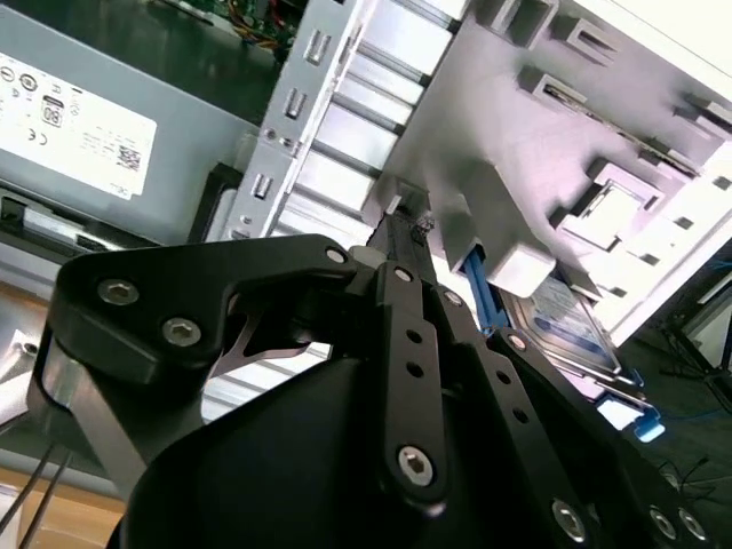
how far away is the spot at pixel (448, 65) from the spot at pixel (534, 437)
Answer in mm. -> 295
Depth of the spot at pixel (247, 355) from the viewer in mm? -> 103
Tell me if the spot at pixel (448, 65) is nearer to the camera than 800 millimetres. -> yep
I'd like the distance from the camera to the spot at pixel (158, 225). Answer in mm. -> 218
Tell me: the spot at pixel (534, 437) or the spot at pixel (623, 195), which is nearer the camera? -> spot at pixel (534, 437)
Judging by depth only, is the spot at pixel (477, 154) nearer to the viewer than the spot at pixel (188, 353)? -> nope
